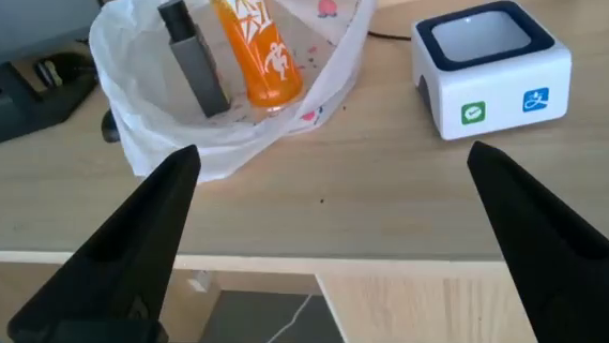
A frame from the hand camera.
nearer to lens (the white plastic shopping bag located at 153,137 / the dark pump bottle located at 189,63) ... The white plastic shopping bag.
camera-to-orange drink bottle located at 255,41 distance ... 35.5 cm.
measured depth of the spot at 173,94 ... 46.5 cm.
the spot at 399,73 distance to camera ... 42.3 cm.
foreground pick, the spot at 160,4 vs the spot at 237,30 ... The spot at 237,30.
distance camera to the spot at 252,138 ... 35.6 cm.
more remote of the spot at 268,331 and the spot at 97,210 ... The spot at 268,331.
